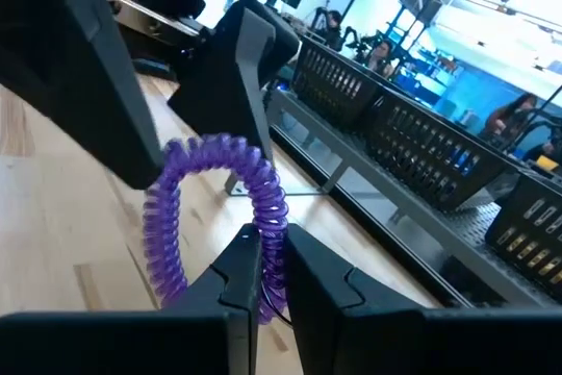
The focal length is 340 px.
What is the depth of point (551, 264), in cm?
20.4
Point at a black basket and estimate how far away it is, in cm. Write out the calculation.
Position in the image: (533, 234)
Endpoints: (532, 173), (532, 279)
Apparent span = 279 − 173 = 106 px
Actual span ≈ 6.7 cm
Depth = focal length × actual span ÷ apparent span = 340 × 6.7 ÷ 106 = 21.5 cm
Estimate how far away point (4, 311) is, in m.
0.20
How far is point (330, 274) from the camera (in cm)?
7.1
